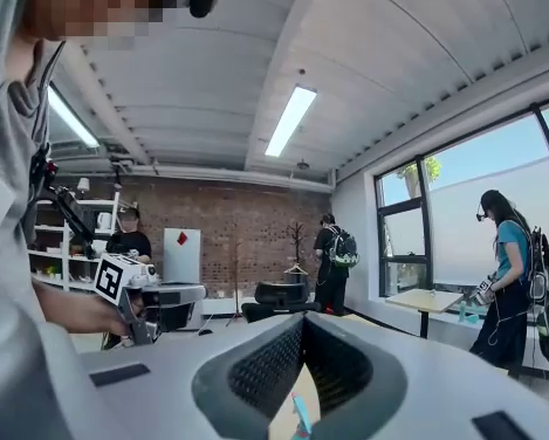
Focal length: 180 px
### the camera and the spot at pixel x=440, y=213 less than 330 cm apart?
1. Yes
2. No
1

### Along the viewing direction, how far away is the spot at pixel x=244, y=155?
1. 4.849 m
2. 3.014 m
2

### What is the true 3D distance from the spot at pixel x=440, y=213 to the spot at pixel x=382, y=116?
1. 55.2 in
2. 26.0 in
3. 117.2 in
1

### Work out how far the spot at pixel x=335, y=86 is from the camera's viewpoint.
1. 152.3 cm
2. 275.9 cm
1

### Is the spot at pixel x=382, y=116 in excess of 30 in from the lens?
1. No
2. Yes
2

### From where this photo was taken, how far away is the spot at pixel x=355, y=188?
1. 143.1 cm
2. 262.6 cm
2

